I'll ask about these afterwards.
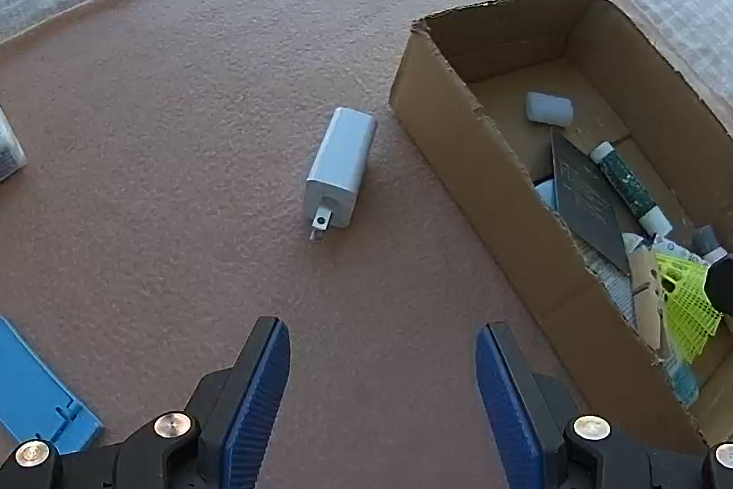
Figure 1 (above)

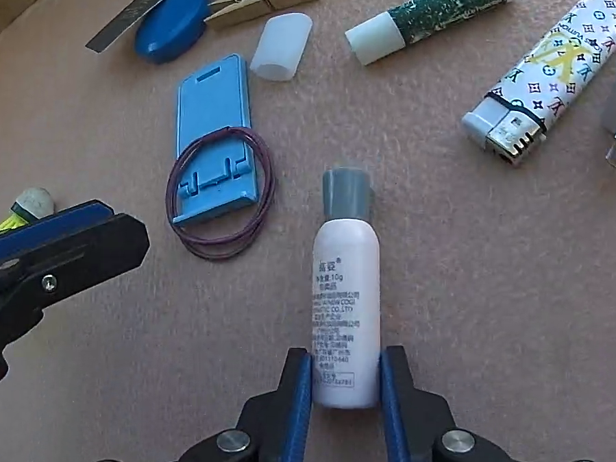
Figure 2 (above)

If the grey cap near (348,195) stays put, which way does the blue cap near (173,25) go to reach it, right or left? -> right
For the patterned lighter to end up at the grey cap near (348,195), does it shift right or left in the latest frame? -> left
